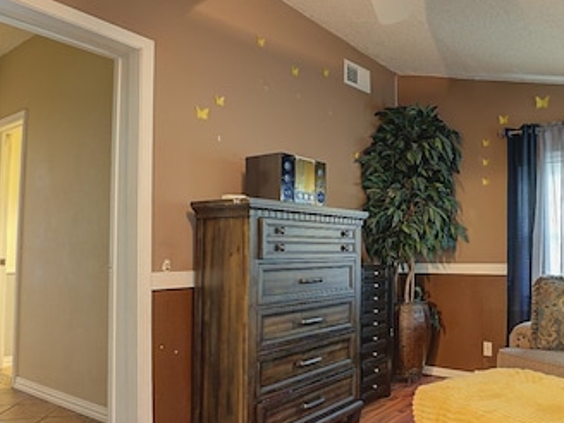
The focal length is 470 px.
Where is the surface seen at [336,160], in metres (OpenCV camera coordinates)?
(0.45, -0.38, 3.66)

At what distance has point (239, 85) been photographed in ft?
9.88

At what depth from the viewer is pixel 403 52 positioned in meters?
3.71

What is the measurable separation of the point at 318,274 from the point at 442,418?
1.07 metres

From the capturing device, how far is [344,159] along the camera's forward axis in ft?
12.2

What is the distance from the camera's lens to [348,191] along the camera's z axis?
376cm

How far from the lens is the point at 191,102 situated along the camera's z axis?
2783mm

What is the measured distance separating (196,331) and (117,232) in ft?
2.09

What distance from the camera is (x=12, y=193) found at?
15.1 feet

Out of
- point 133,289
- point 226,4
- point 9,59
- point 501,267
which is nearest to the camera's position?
point 133,289

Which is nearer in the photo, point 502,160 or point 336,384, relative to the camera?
point 336,384

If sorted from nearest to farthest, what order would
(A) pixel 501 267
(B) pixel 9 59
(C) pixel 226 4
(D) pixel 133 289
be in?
(D) pixel 133 289 → (C) pixel 226 4 → (A) pixel 501 267 → (B) pixel 9 59

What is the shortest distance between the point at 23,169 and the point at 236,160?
78.1 inches

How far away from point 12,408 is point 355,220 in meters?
2.53

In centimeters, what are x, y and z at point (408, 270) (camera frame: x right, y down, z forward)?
(111, 52, 390)

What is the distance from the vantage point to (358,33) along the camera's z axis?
3.56m

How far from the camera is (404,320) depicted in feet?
11.8

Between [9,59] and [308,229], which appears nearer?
[308,229]

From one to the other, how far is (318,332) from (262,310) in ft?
1.46

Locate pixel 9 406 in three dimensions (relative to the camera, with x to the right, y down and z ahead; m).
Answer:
(-1.72, 1.30, 3.42)

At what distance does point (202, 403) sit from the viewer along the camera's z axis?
2.54 metres

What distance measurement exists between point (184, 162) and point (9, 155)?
8.34 feet

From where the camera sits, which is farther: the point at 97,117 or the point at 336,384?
the point at 97,117
